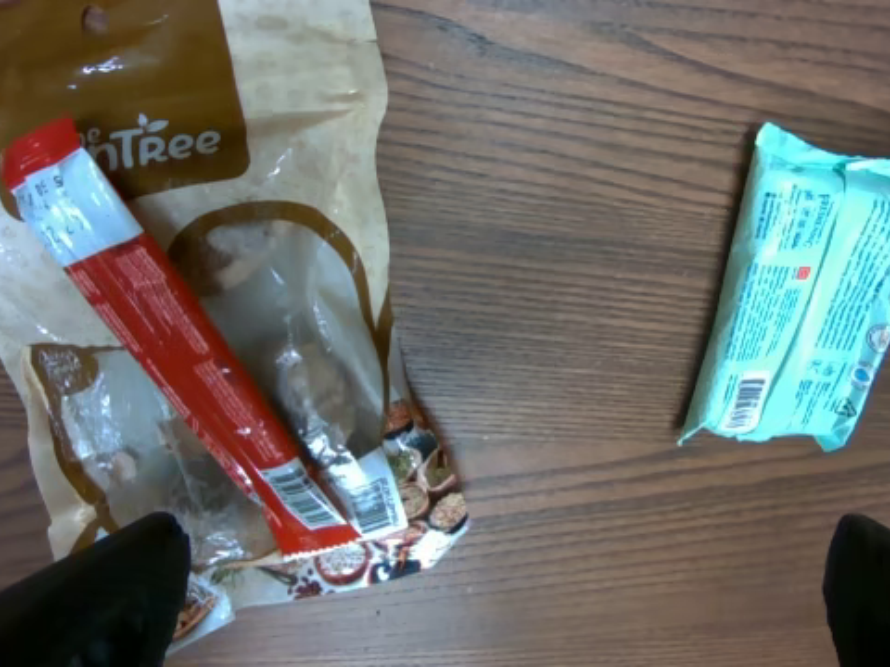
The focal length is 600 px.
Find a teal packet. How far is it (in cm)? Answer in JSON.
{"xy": [842, 213], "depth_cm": 21.8}
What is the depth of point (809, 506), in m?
0.30
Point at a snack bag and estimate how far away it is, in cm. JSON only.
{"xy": [221, 93], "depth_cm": 17.8}
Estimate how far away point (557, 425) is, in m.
0.26
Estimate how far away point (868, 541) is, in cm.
8.1
